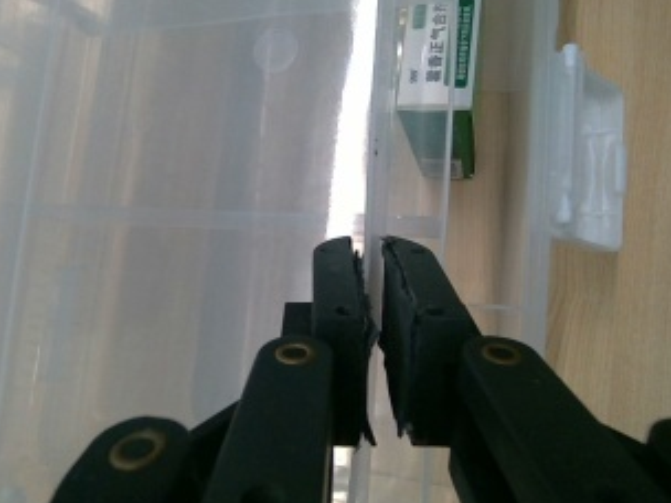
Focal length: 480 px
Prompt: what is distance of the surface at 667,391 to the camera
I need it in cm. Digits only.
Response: 22.9

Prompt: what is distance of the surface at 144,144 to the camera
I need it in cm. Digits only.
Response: 22.3

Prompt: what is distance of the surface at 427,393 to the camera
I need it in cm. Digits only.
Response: 8.0

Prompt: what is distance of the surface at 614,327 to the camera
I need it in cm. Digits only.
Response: 23.8

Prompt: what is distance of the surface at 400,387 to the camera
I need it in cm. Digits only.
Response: 8.5

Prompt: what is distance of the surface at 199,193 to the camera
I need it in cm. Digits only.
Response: 21.5

